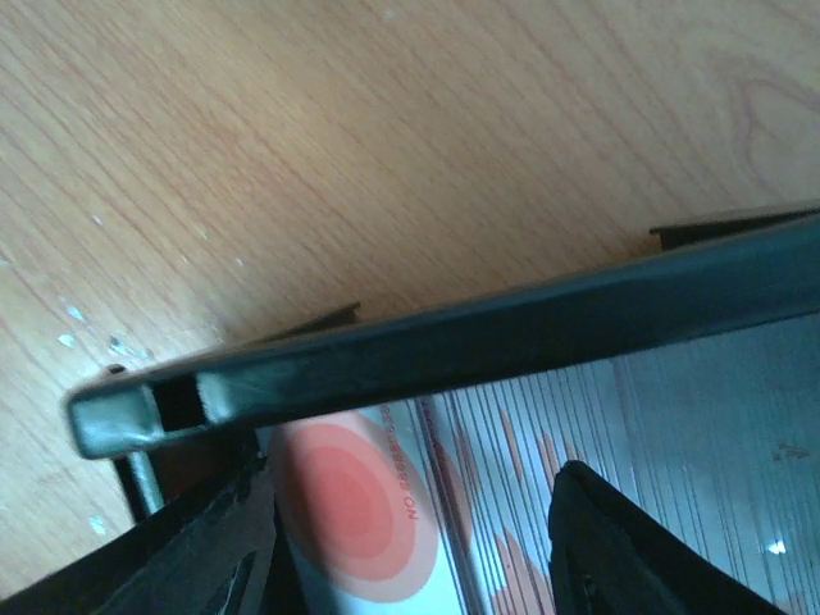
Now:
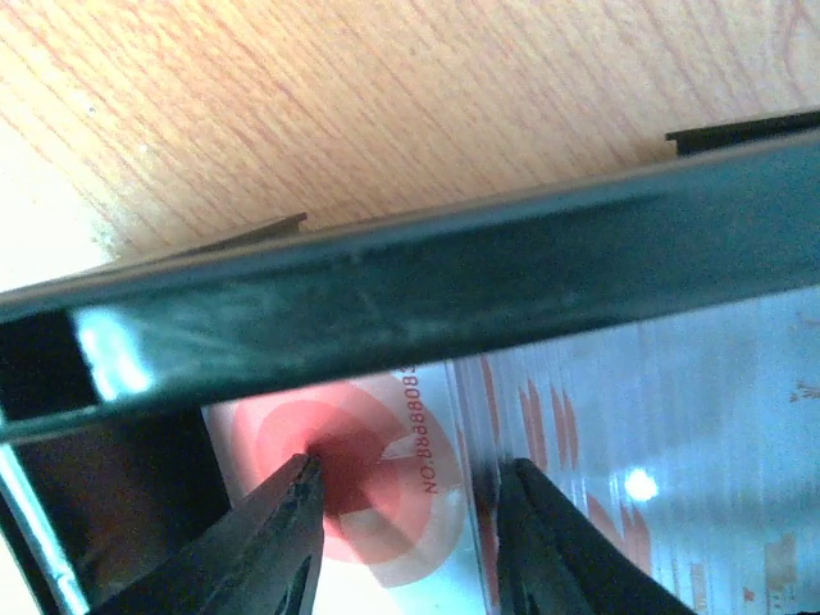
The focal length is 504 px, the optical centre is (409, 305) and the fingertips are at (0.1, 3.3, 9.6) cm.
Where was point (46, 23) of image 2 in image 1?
[181, 181]
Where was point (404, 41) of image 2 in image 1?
[424, 173]
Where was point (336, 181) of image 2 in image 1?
[377, 279]
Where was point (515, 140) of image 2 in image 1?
[517, 240]
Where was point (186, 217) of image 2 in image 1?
[268, 309]
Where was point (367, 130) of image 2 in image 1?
[399, 239]
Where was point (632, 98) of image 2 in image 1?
[613, 201]
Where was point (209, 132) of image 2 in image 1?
[285, 247]
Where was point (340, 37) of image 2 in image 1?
[377, 174]
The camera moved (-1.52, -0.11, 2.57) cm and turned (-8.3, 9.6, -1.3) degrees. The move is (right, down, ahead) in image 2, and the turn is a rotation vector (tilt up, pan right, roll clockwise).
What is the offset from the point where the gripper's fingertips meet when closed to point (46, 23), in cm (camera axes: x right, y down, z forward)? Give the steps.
Match in image 1: (181, 181)
Lens distortion: small
With the camera's turn undone = (181, 181) rotated by (8.3, -9.6, 1.3) degrees = (58, 76)
Shift in y = 76 - 23 = 53 px
Pixels from centre = 76 - 305 = -229 px
Depth = (focal length × move down - pixels from centre × move ahead) / shift = (504 × (-0.11) - (-229) × 2.57) / 53 = (-55.44 - (-588.53)) / 53 = 533.09 / 53 = 10.1 cm
Right of the camera = (x - centre x) × depth / focal length = (46 - 409) × 10.1 / 504 = -7.3 cm
Down from the camera = (y - centre y) × depth / focal length = (23 - 305) × 10.1 / 504 = -5.7 cm
Offset = (right, down, depth) - fingertips = (-7.3, -5.7, 10.1) - (0.1, 3.3, 9.6) = (-7.4, -9.0, 0.5) cm
Between the fingers? no
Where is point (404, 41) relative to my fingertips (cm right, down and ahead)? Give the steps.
Match in image 1: (424, 173)
Lens distortion: small
With the camera's turn undone = (424, 173) rotated by (8.3, -9.6, 1.3) degrees = (342, 89)
Shift in x = 342 - 404 = -62 px
Pixels from centre = 342 - 409 = -67 px
Depth = (focal length × move right - pixels from centre × move ahead) / shift = (504 × (-1.52) - (-67) × 2.57) / (-62) = (-766.08 - (-172.19)) / (-62) = -593.89 / (-62) = 9.6 cm
Right of the camera = (x - centre x) × depth / focal length = (404 - 409) × 9.6 / 504 = -0.1 cm
Down from the camera = (y - centre y) × depth / focal length = (41 - 305) × 9.6 / 504 = -5.0 cm
Offset = (right, down, depth) - fingertips = (-0.1, -5.0, 9.6) - (0.1, 3.3, 9.6) = (-0.2, -8.3, 0.0) cm
Between the fingers? no
